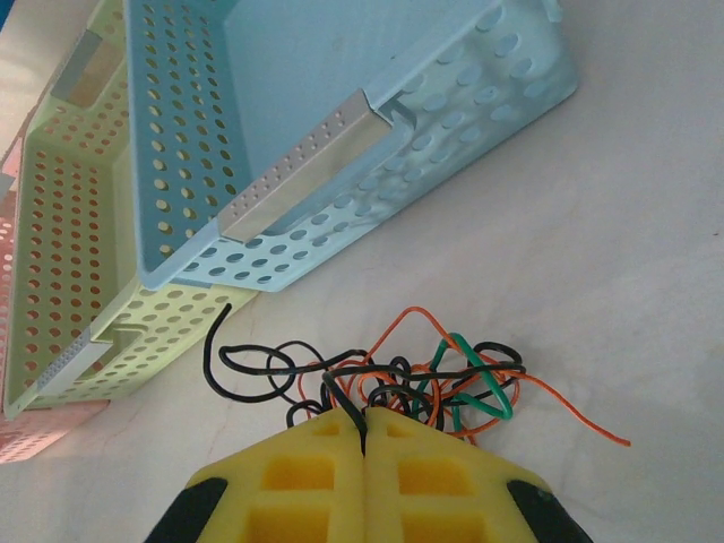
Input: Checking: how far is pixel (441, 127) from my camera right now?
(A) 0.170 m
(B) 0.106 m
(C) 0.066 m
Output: A
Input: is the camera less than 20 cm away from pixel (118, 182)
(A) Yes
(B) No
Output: B
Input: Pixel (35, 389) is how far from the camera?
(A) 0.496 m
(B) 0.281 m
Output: B
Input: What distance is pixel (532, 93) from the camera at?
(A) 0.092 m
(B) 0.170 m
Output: B
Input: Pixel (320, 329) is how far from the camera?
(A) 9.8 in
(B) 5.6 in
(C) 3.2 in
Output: A
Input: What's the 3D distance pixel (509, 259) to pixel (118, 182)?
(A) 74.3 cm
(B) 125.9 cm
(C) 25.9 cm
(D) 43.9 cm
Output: D
